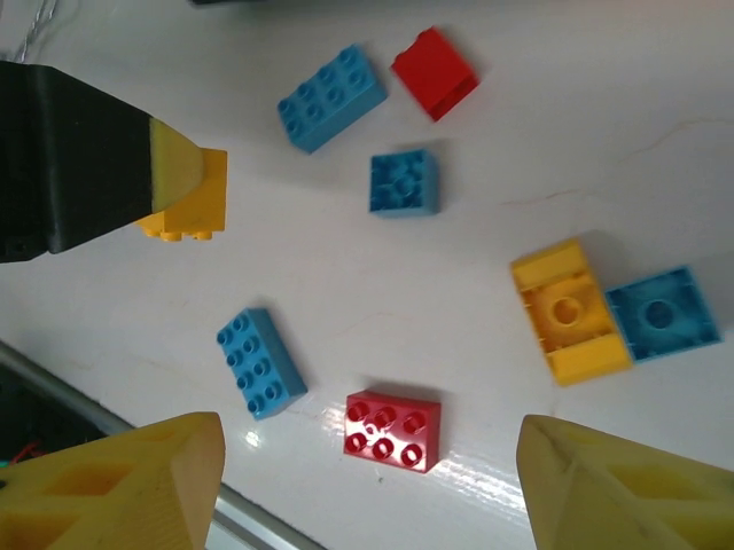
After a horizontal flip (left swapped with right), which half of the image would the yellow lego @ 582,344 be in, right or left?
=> left
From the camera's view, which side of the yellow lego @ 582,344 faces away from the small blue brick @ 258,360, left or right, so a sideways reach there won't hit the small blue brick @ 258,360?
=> right
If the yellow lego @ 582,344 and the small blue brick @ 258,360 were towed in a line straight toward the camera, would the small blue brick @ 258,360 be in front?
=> no
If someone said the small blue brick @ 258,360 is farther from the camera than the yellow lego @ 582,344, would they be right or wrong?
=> right
